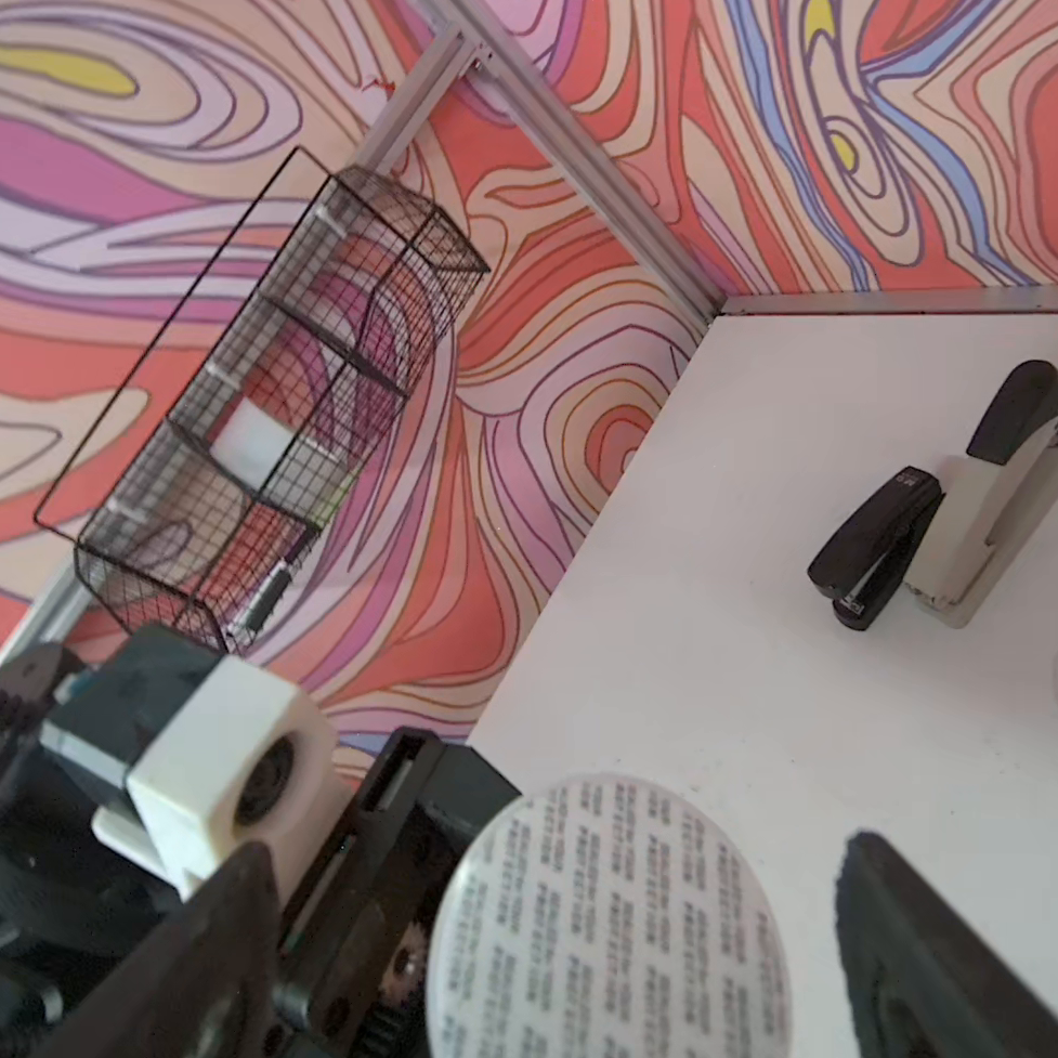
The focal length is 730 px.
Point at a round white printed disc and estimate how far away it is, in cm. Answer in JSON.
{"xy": [603, 957], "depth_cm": 10.3}
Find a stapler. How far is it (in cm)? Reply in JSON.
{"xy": [936, 537], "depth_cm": 44.2}
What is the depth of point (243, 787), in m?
0.149
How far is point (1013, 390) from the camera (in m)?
0.436
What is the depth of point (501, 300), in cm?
75.7
